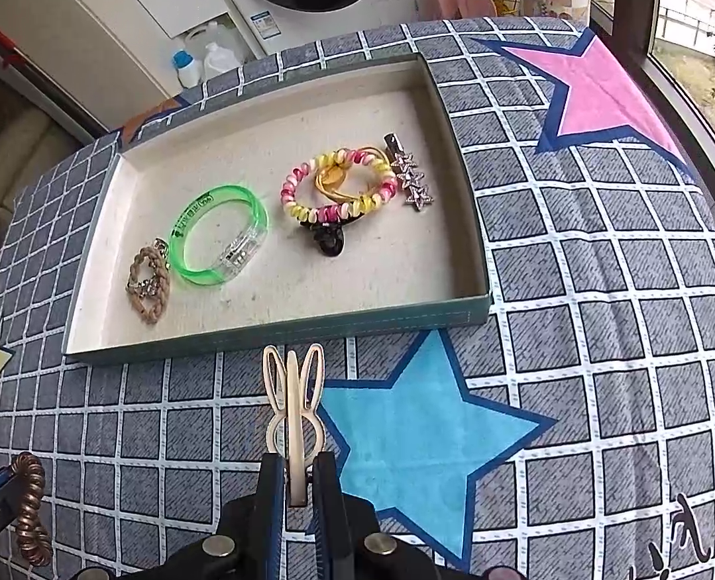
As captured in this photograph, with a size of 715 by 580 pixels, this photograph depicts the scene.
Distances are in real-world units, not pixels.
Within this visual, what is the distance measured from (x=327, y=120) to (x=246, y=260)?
13.5 cm

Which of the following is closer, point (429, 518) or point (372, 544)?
point (372, 544)

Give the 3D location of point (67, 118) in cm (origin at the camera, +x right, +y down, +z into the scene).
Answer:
(-89.3, -61.7, 100.3)

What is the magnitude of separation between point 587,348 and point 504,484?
0.08 metres

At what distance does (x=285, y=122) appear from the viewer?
321mm

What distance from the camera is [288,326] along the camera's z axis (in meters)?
0.21

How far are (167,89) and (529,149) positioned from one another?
1.20 meters

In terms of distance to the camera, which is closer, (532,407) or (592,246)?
(532,407)

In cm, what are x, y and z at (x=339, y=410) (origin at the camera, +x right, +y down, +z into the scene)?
(-0.9, 6.5, 21.3)

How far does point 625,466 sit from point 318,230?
21.8cm

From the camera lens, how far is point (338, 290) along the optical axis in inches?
9.47

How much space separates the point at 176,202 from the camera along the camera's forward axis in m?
0.32

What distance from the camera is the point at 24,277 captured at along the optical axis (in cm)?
36.2

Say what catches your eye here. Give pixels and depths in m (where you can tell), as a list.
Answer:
- blue star (421, 434): 0.198 m
- tray (277, 336): 0.219 m
- pink star (600, 90)
- cream rabbit-shaped hair clip (293, 402): 0.125 m
- star clip (412, 176): 0.253 m

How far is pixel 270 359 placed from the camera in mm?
135

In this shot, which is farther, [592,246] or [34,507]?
[592,246]

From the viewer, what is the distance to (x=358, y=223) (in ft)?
0.84

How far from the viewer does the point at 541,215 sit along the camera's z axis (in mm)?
231
